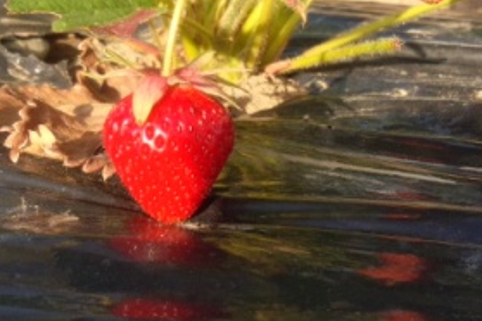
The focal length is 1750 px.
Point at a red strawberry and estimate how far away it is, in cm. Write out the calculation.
Pixel: (168, 147)
Edges: (163, 78), (173, 221)
Span in pixels = sqrt((173 - 163)^2 + (221 - 78)^2) = 143 px
True span ≈ 3.6 cm
Distance = focal length * true span / span in pixels = 1750 * 3.6 / 143 = 44.1 cm
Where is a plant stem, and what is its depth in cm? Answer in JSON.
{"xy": [394, 21], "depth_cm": 55.7}
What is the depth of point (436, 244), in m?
0.43
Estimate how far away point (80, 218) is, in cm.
44.1
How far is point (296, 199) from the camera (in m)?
0.46
